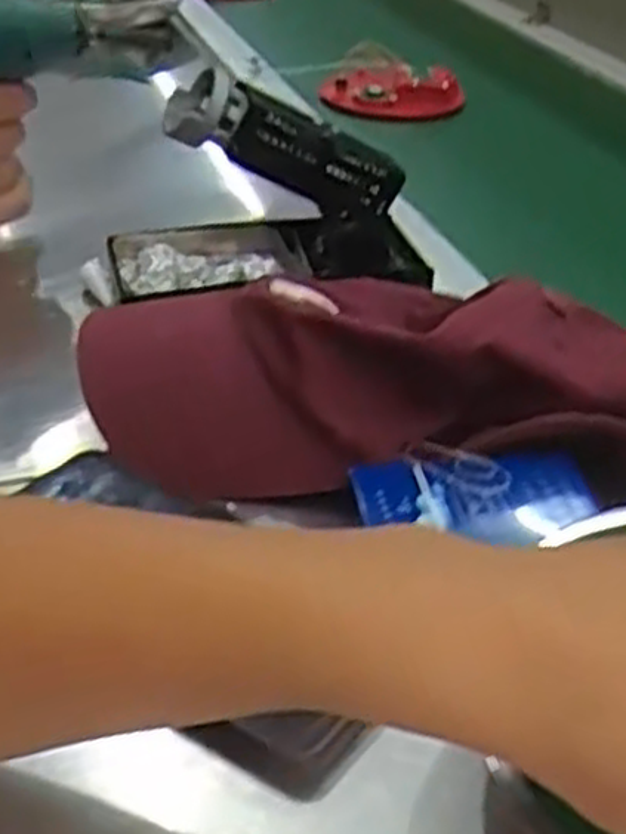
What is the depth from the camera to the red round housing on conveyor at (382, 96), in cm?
91.9
